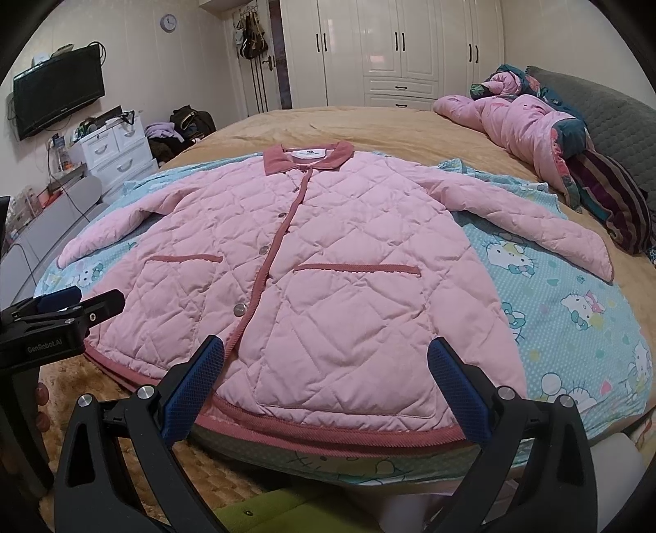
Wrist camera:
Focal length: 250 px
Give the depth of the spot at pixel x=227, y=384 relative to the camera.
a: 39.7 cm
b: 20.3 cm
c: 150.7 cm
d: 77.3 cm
b
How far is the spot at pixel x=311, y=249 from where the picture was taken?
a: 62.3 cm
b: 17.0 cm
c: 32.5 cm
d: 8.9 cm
c
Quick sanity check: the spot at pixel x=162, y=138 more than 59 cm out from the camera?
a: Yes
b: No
a
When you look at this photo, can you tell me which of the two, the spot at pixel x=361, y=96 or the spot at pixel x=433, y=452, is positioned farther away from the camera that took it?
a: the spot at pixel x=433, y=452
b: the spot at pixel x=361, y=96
b
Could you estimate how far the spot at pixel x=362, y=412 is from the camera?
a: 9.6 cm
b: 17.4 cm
b
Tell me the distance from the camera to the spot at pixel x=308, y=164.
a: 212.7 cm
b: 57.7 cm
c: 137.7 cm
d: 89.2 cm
b
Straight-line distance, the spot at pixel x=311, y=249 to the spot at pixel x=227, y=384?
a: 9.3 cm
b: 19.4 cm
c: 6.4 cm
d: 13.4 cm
b
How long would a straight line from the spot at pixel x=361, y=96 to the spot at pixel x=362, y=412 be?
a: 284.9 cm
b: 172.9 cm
a
